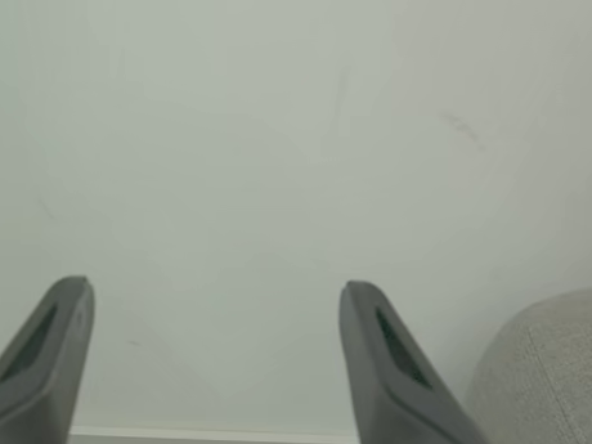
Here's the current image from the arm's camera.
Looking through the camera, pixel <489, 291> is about sixty-six centimetres away.
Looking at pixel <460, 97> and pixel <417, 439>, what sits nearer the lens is pixel <417, 439>.
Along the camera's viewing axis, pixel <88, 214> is sixty-six centimetres out.
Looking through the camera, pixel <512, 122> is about fifty-nine centimetres away.
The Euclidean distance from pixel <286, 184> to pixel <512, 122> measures twenty-one centimetres.
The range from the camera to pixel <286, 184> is sixty-three centimetres.
